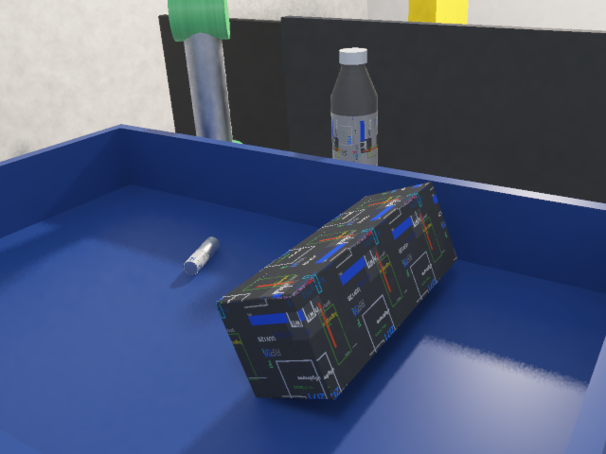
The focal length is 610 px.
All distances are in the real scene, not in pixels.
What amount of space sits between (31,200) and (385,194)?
15.44 inches

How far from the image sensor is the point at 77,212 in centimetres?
70.1

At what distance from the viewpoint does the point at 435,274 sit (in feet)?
1.537

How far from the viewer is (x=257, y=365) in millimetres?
384

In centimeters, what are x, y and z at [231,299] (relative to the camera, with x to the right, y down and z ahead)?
(-4.4, 4.4, 37.8)

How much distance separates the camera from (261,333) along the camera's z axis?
36.9cm

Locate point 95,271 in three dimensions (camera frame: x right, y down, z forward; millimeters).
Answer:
(-189, 41, 569)

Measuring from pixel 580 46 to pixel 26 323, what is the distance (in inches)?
25.62

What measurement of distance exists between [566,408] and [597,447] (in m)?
0.130

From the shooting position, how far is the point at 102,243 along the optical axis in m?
0.623

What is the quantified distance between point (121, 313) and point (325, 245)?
190 millimetres

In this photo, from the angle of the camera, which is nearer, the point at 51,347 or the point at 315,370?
the point at 315,370

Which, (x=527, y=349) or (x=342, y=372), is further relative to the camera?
(x=527, y=349)

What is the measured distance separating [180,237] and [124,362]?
20.2 centimetres

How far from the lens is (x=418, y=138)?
0.886 metres

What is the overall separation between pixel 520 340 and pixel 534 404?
0.068 m

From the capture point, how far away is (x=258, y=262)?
56.7cm

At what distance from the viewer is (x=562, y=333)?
43.8 centimetres

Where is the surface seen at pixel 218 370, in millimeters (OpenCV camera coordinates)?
(-58, 99, 427)

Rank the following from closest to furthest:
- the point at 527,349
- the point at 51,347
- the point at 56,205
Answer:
the point at 527,349, the point at 51,347, the point at 56,205

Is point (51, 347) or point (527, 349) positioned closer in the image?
point (527, 349)

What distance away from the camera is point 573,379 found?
15.44 inches

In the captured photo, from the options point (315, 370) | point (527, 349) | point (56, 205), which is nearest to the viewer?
point (315, 370)
